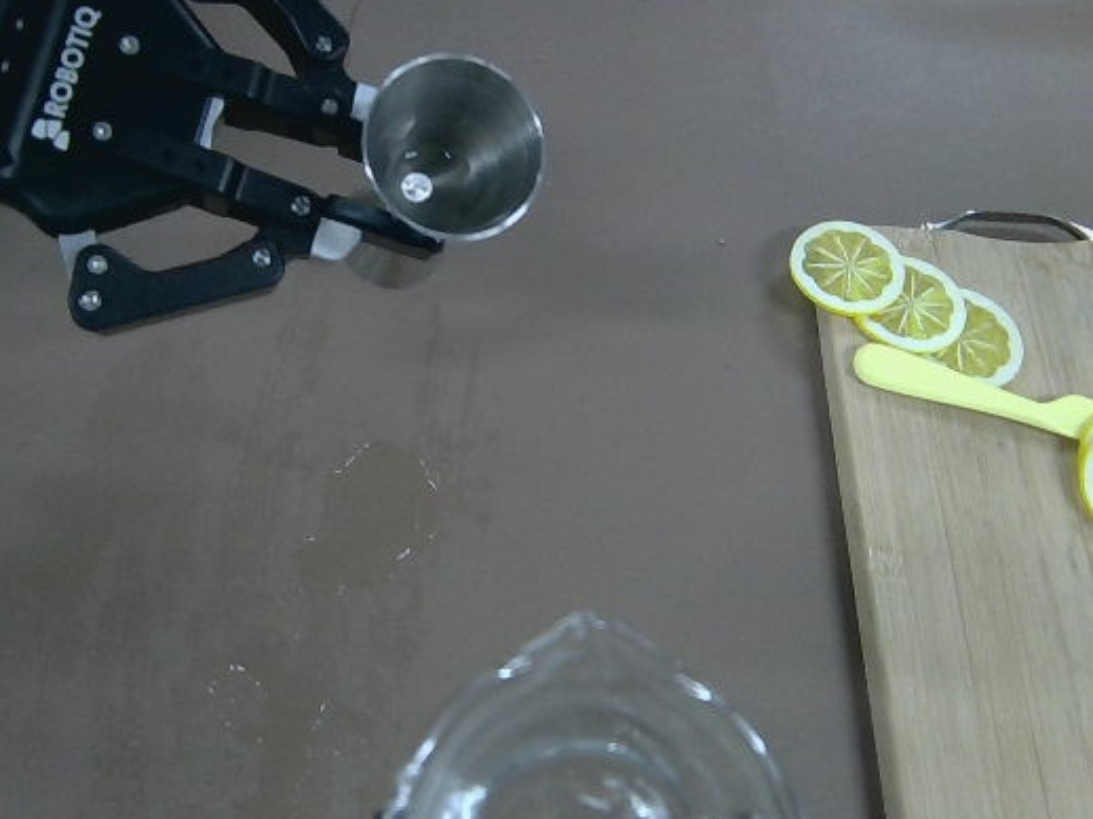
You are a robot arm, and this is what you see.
Where should a text box go to avoid covering the wooden cutting board near (1009, 621), right or left?
Left.
Would the wooden cutting board near (1009, 621) appear on the right or left if this photo were shown unmirrored?
Right.
